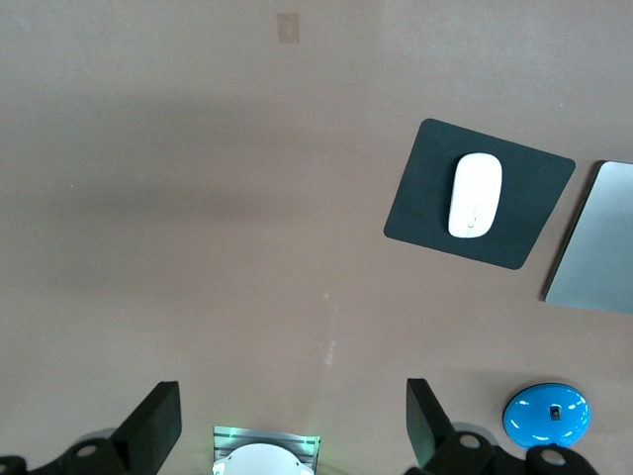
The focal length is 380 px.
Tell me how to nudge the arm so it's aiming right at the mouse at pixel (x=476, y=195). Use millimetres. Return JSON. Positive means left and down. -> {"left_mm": -203, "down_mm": -92}
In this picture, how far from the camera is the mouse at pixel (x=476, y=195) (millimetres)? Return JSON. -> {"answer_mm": 471}
